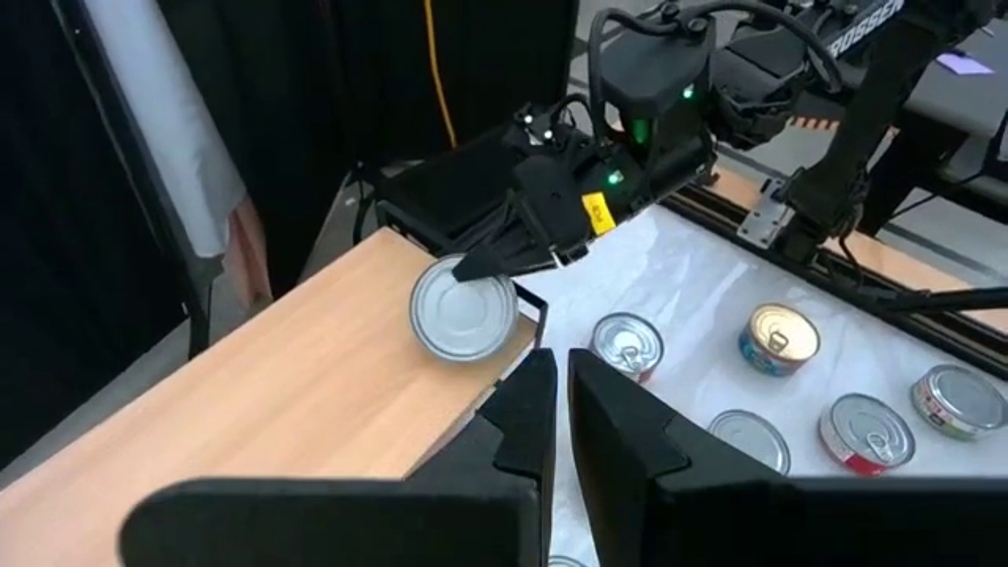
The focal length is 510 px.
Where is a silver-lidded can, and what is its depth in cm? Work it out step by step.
Pixel: (462, 309)
Edges: (414, 289), (509, 333)
Apparent size = √((509 − 414)² + (333 − 289)²) = 105 px
Real size ≈ 8.2 cm
Depth = focal length × real size / apparent size = 510 × 8.2 / 105 = 39.8 cm
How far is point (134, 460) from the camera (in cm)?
35.2
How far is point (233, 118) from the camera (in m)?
1.171
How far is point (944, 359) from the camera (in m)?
0.678
